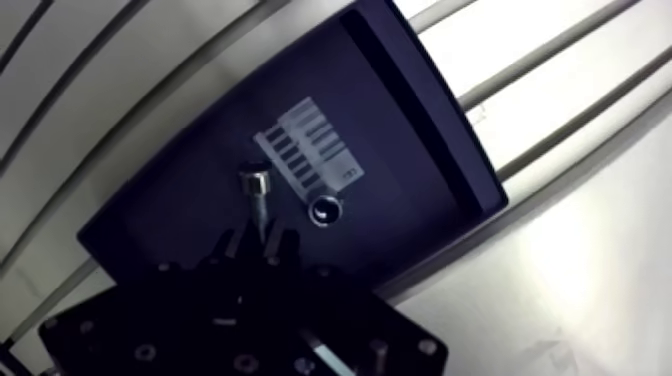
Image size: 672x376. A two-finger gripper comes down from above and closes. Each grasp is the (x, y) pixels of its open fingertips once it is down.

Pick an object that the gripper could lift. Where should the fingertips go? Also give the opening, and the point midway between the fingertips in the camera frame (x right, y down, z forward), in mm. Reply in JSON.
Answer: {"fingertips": [[290, 204], [361, 207]], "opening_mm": 38, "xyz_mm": [-3, 4, 206]}

